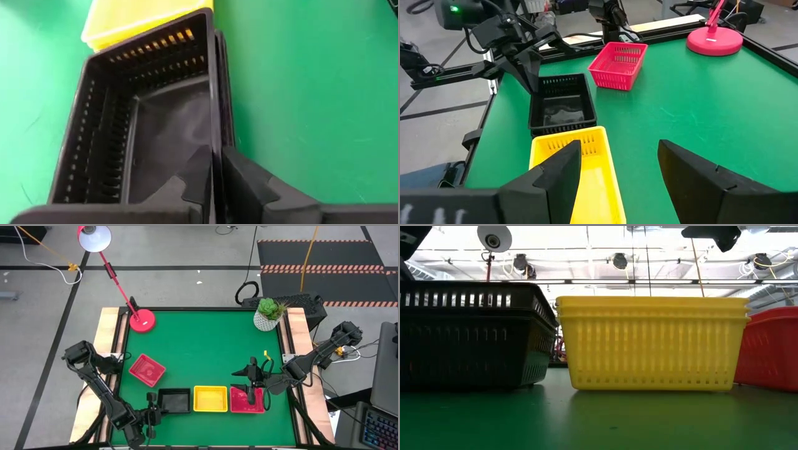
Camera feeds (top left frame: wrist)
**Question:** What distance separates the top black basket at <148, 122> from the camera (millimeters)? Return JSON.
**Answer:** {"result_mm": 202}

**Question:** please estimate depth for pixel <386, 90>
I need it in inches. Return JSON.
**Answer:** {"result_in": 7.0}

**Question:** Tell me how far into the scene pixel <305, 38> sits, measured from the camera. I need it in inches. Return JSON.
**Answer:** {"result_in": 8.8}

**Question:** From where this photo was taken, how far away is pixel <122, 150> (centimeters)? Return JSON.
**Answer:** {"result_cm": 19.1}

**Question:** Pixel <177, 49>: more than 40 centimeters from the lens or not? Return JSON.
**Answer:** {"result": false}

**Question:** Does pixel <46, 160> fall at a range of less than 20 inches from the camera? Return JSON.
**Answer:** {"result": true}

